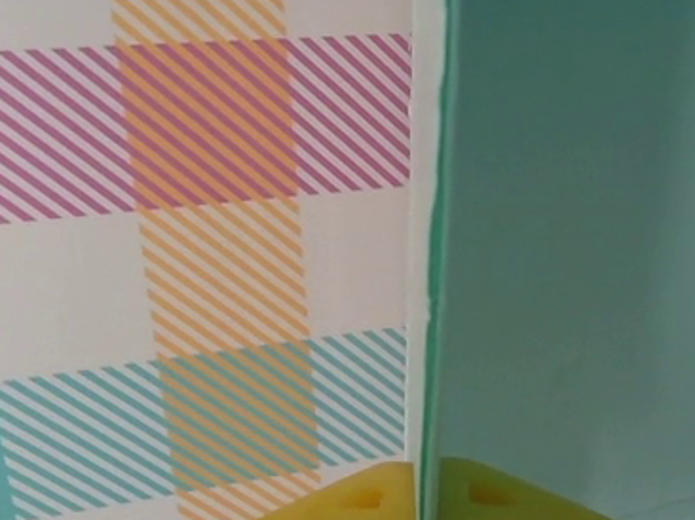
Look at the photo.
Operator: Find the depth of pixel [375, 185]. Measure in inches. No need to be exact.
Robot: approx. 17 in
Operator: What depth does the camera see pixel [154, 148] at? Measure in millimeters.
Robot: approx. 407 mm
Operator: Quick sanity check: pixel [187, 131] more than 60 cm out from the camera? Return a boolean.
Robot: false
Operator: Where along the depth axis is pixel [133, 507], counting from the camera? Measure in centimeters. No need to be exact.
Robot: approx. 46 cm
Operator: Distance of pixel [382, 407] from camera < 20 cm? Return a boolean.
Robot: false
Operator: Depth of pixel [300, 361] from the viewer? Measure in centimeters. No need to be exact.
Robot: approx. 45 cm
